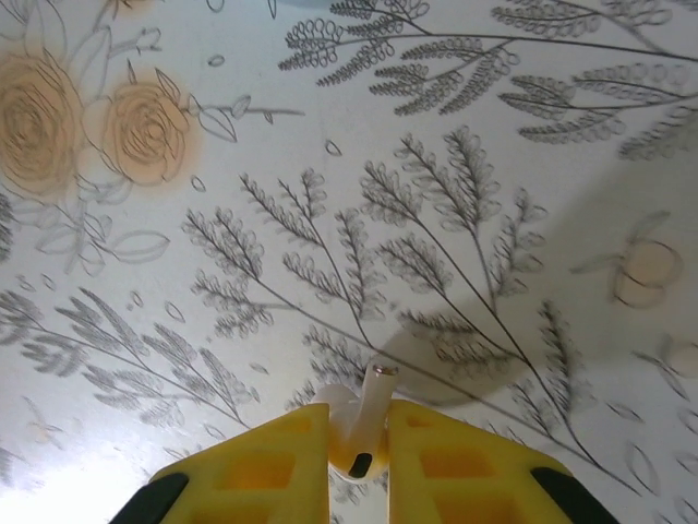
- Estimate the distance from the camera to the spot at pixel 414,461.
- 66 mm
- Tell me which of the spot at pixel 289,282 and the spot at pixel 43,200 sits nearer to the lens.
- the spot at pixel 289,282
- Please report the distance between the lens and the spot at pixel 278,144.
- 100 mm
- Not the pixel distance, the real one: how far is the spot at pixel 414,461 from the spot at pixel 266,393?
- 59 mm
- Which one is closer up, the spot at pixel 266,393 or the spot at pixel 14,357?
- the spot at pixel 266,393
- What's the depth of the spot at pixel 209,154 in this frame?
- 106 mm
